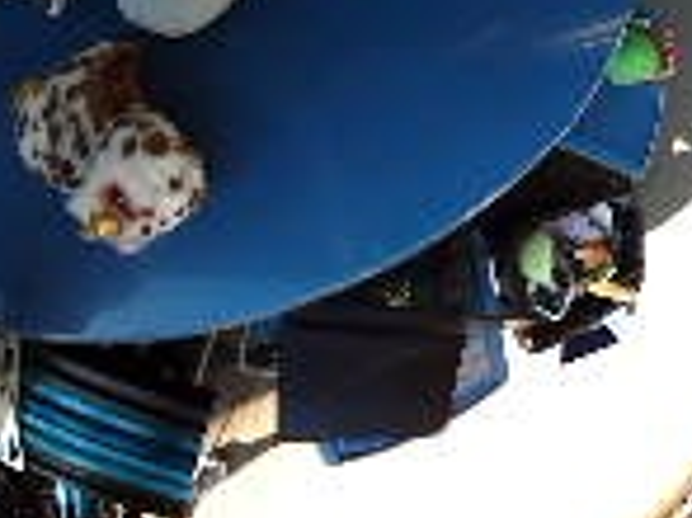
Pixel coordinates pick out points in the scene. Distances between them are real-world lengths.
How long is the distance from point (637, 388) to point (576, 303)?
1294mm

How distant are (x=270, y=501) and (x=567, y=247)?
146.8 cm

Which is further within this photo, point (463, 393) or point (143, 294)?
point (463, 393)

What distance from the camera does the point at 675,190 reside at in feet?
4.293

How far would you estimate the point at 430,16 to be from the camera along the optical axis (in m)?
0.278

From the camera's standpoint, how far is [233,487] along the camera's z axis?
1236 mm

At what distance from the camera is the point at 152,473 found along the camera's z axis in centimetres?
36.1

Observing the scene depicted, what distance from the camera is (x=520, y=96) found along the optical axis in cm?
30.3

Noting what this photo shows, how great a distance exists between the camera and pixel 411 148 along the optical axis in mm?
300

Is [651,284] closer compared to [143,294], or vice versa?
[143,294]

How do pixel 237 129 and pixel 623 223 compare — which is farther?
pixel 623 223

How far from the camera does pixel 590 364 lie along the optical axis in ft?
4.720

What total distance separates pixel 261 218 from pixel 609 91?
0.824 m

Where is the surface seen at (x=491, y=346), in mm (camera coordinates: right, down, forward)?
(315, 192, 722)

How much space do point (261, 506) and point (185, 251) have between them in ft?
4.633

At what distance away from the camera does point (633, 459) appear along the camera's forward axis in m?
1.723

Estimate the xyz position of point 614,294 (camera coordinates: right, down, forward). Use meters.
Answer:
(0.831, 0.096, 0.905)

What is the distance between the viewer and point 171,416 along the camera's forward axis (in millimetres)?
358

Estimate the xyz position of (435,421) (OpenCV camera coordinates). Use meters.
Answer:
(0.173, 0.337, 0.678)

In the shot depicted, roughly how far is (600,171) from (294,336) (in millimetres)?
980

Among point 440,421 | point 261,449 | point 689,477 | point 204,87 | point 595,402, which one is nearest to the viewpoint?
point 204,87

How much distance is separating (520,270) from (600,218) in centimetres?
41.4

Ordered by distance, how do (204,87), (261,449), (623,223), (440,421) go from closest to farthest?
(204,87) < (440,421) < (623,223) < (261,449)
